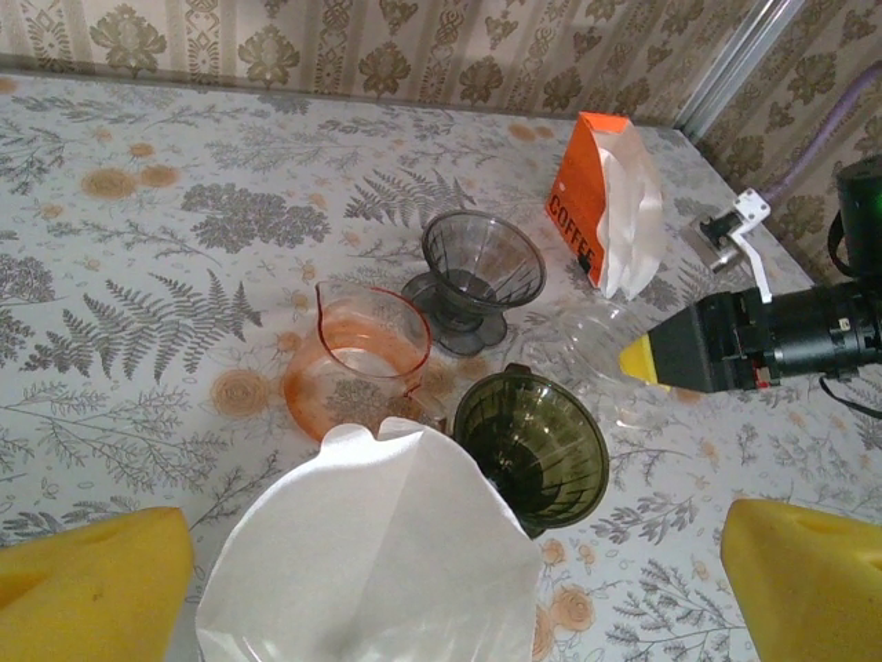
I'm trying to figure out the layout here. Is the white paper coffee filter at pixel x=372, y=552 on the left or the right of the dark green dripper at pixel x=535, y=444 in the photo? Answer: left
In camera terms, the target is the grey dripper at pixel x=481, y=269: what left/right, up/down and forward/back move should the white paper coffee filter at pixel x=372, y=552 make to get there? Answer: right by 6 cm / up by 14 cm / forward by 27 cm
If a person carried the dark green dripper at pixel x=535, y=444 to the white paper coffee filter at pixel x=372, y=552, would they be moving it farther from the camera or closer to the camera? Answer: closer
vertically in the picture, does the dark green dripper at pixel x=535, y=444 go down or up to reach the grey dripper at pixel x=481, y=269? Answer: up
